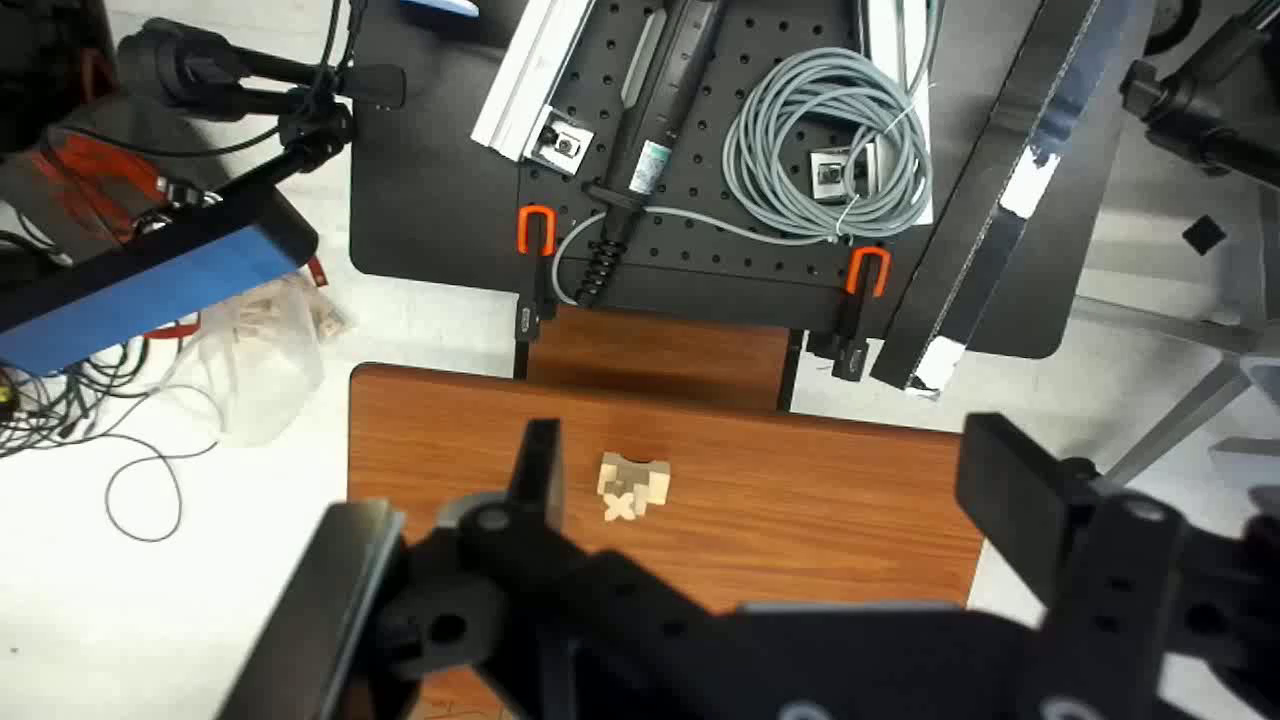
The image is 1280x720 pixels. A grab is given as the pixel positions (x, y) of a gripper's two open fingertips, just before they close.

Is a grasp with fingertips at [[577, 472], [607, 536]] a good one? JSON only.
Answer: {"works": false, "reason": "misses"}

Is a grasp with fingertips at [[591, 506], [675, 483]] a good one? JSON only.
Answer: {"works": true}

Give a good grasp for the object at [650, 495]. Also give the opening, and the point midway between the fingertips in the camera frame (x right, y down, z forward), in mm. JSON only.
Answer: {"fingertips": [[614, 532], [650, 454]], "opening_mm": 86, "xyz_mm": [-7, 115, 637]}

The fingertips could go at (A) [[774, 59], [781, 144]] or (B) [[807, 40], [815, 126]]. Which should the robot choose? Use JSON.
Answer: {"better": "B", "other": "finger_hits_object"}

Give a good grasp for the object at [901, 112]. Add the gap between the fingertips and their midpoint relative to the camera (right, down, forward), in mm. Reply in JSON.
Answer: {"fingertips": [[834, 134], [856, 34]], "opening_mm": 68, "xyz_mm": [147, -199, 528]}

